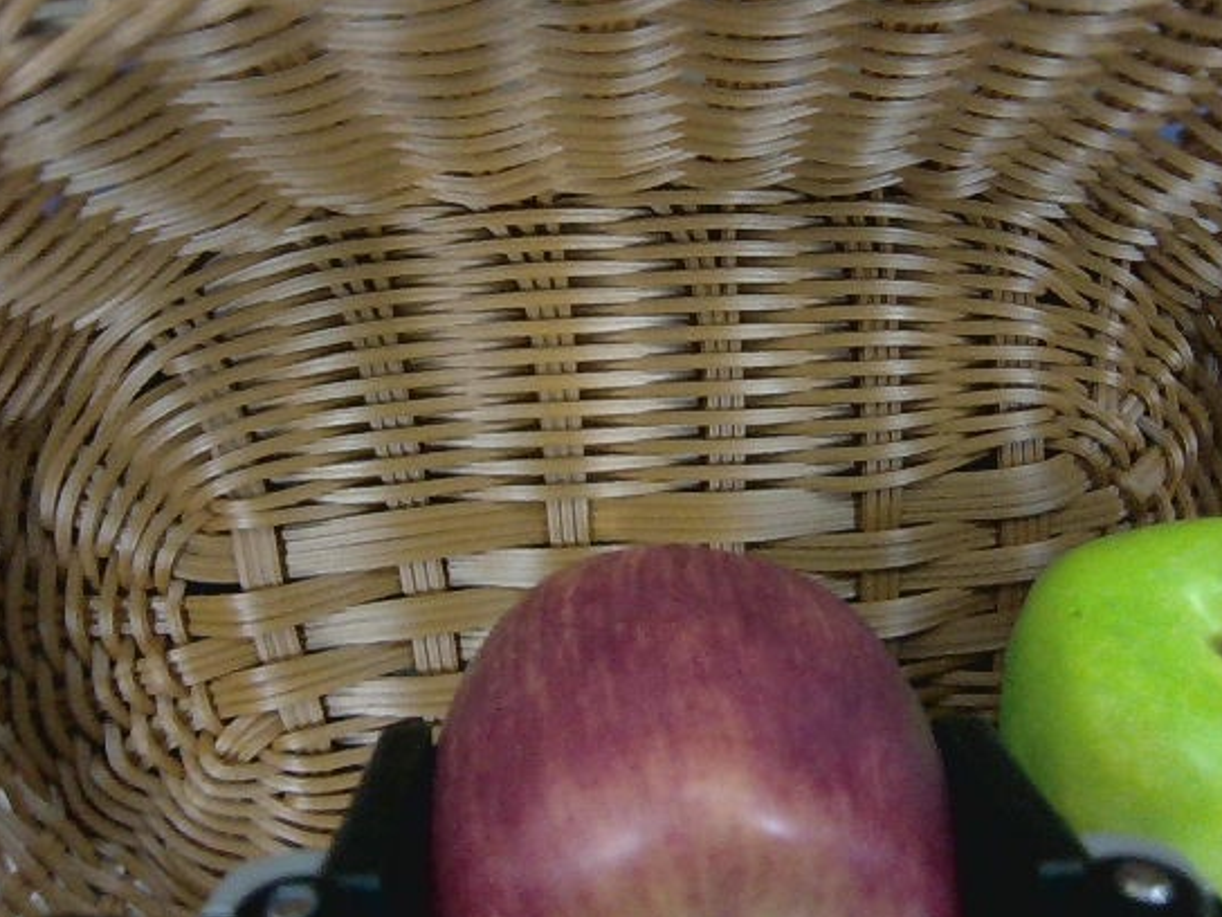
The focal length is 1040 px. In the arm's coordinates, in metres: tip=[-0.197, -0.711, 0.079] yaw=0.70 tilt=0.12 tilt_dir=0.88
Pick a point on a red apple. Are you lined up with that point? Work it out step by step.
Red apple: pixel (684, 742)
Going straight down, the gripper lands at: (679, 765)
Gap right in the picture ~ -0.005 m
Gap up in the picture ~ 0.017 m
Picture right, in the arm's axes = (cos(yaw), sin(yaw)) = (cos(0.70), sin(0.70)) = (0.765, 0.644)
Picture up, in the arm's axes = (-sin(yaw), cos(yaw)) = (-0.644, 0.765)
Move = gap right * picture right + gap up * picture up = -0.005 * (0.765, 0.644) + 0.017 * (-0.644, 0.765) = (-0.015, 0.010) m
New position = tip + move = (-0.197, -0.711) + (-0.015, 0.010) = (-0.212, -0.701) m
Distance to move = sqrt((-0.015)**2 + 0.010**2) = 0.018 m
Lined up (within 0.02 m)? 0.018 < 0.02, so yes
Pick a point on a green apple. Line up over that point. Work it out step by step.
Green apple: pixel (1160, 682)
Going straight down, the gripper lands at: (679, 765)
Gap right in the picture ~ 0.085 m
Gap up in the picture ~ 0.004 m
Picture right, in the arm's axes = (cos(yaw), sin(yaw)) = (cos(0.70), sin(0.70)) = (0.765, 0.644)
Picture up, in the arm's axes = (-sin(yaw), cos(yaw)) = (-0.644, 0.765)
Move = gap right * picture right + gap up * picture up = 0.085 * (0.765, 0.644) + 0.004 * (-0.644, 0.765) = (0.062, 0.058) m
New position = tip + move = (-0.197, -0.711) + (0.062, 0.058) = (-0.135, -0.653) m
Distance to move = sqrt(0.062**2 + 0.058**2) = 0.085 m
Lined up already (within 0.02 m)? 0.085 >= 0.02, so no
